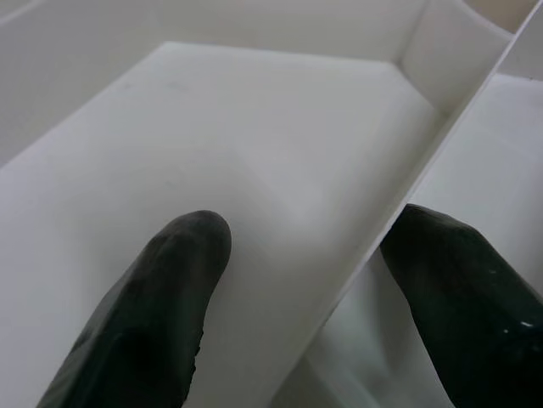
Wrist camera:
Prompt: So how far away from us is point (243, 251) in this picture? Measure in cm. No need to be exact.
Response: It's about 11 cm away.

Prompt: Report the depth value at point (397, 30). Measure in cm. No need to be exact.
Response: I'd say 14 cm.

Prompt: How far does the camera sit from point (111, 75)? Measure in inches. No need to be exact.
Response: Point (111, 75) sits about 7 in away.

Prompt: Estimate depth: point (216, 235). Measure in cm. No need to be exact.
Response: 8 cm from the camera.

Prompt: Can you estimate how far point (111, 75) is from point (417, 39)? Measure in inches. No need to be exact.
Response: 6 in

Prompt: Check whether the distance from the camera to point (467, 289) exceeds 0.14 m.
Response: no

